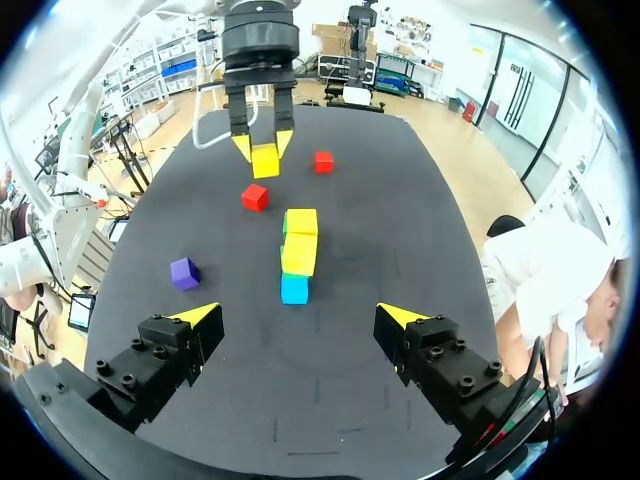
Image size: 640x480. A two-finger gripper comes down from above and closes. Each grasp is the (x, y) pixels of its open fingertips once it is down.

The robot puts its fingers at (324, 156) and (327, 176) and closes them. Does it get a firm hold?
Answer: Yes

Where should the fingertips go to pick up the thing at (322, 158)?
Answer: [[310, 165], [336, 166]]

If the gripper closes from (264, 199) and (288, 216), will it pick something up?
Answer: No

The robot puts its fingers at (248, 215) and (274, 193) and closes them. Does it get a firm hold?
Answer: Yes

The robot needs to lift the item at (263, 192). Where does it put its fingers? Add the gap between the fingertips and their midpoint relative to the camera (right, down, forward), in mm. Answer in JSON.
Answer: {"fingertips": [[252, 221], [264, 185]], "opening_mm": 81, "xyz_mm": [-77, -50, 336]}

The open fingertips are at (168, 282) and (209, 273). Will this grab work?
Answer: Yes

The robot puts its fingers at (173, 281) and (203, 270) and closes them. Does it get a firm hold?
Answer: Yes

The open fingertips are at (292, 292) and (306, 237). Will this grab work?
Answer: No

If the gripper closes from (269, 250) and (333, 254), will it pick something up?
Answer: Yes

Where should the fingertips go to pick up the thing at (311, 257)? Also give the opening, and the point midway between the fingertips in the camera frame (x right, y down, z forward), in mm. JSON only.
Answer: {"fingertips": [[278, 251], [324, 252]], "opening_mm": 50, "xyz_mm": [-6, 21, 228]}

